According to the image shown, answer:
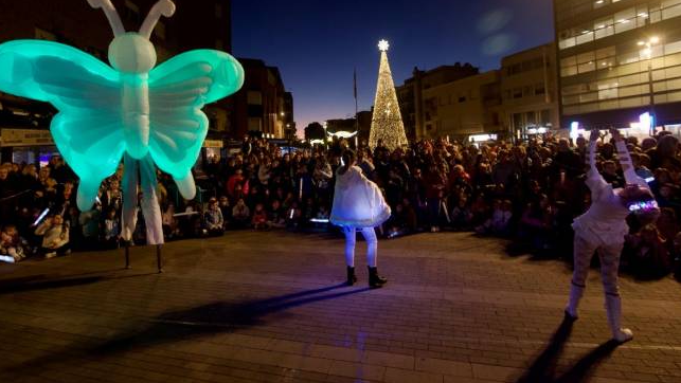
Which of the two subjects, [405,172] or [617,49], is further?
[617,49]

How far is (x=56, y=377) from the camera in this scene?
144 inches

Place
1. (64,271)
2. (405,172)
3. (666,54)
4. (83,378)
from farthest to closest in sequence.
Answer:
(666,54), (405,172), (64,271), (83,378)

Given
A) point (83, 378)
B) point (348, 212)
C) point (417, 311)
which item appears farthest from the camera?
point (348, 212)

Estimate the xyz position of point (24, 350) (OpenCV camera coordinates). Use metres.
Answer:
(-3.28, 1.66, 4.17)

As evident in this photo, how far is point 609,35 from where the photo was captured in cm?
3354

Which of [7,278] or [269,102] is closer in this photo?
[7,278]

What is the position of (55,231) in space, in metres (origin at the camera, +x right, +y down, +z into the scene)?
(-6.26, 0.87, 8.83)

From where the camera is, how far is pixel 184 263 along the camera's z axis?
306 inches

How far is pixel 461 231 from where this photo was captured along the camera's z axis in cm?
1075

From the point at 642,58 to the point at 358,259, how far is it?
1321 inches

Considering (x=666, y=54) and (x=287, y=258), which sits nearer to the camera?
(x=287, y=258)

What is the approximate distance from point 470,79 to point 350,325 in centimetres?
5253

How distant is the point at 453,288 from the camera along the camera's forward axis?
6.15 metres

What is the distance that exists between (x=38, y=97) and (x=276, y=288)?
14.2 feet

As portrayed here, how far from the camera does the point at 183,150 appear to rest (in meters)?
6.15

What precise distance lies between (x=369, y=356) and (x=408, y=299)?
1.72 meters

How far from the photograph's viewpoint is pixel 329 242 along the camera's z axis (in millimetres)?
9694

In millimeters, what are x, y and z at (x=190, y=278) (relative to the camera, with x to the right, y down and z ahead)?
(-2493, 1445, 6771)

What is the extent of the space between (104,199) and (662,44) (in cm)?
3609

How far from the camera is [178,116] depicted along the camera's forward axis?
20.0 feet

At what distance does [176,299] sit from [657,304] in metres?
6.27

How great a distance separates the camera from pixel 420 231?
10825mm
